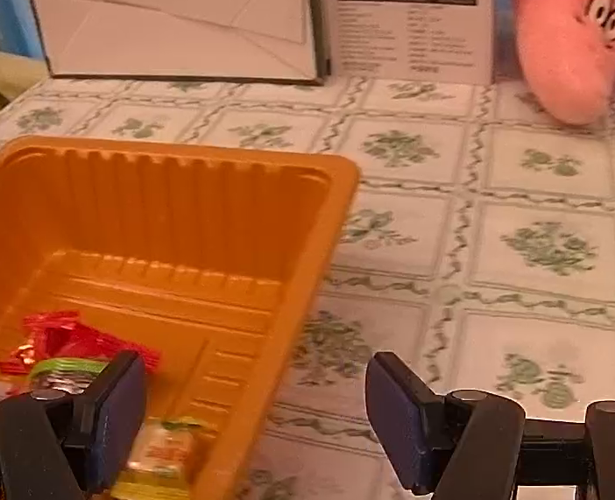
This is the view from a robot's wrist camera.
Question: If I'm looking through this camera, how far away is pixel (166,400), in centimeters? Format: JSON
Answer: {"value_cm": 29.2}

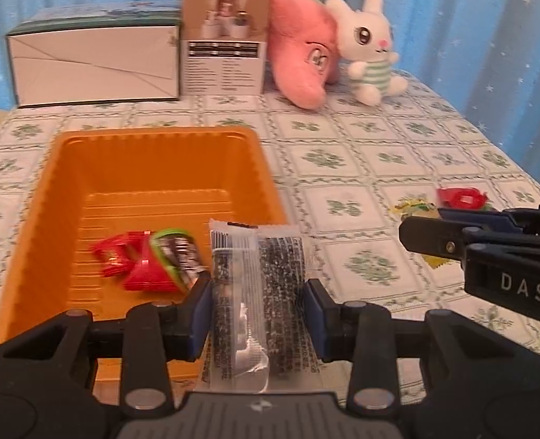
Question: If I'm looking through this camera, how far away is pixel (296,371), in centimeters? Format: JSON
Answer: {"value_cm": 13.5}

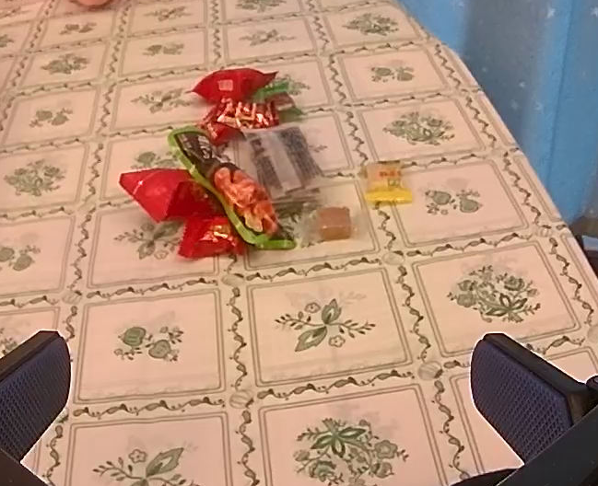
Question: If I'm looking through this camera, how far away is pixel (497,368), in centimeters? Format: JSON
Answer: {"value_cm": 11.9}

